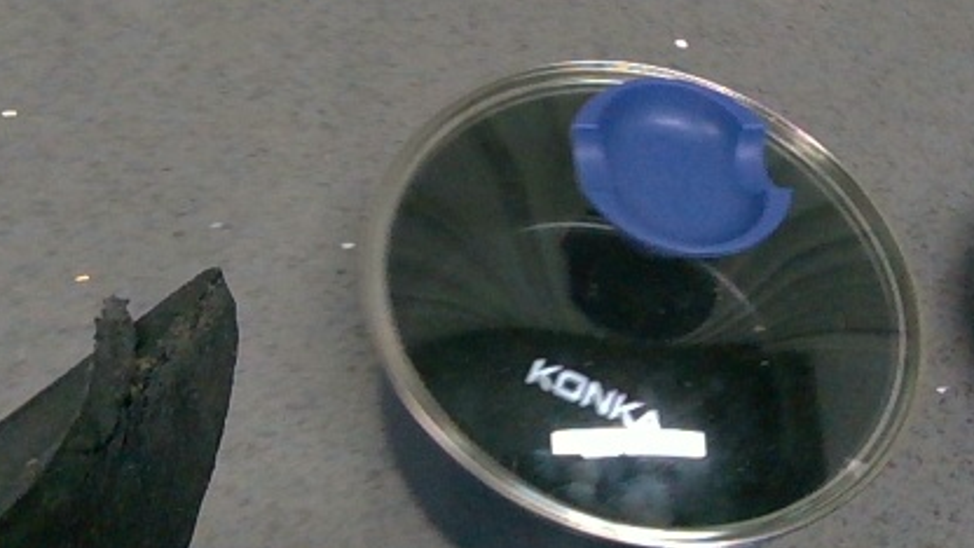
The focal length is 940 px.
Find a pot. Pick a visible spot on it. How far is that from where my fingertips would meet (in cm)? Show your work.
Where the fingertips would meet: pixel (627, 308), depth ≈ 10.2 cm
Pot: pixel (619, 415), depth ≈ 24.2 cm
Forward = object depth − fingertip depth = 24.2 − 10.2 = 14.0 cm
Right of the fingertips ≈ 1.2 cm
Down from the fingertips ≈ 5.3 cm
Distance = √(forward² + right² + down²) = √(14.0² + 1.2² + 5.3²) = 15.0 cm
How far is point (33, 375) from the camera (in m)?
0.320
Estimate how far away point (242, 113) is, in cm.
41.7
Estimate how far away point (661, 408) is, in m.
0.246
